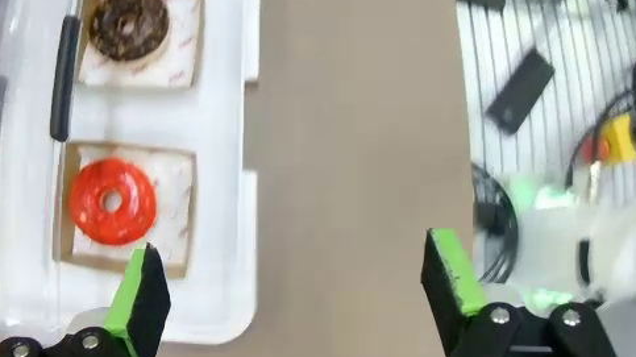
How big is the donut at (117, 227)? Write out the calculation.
Real span: about 8.9 cm
Edges: (112, 158), (112, 245)
Span in the image = 245 - 158 = 87 px
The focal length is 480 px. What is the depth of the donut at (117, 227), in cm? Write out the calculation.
Depth = focal length * real span / span in the image = 480 * 8.9 / 87 = 49.1 cm
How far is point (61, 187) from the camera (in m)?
0.473
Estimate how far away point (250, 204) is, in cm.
47.2
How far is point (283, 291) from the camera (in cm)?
48.0
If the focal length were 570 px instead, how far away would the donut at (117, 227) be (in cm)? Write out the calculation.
Depth = focal length * real span / span in the image = 570 * 8.9 / 87 = 58.3 cm
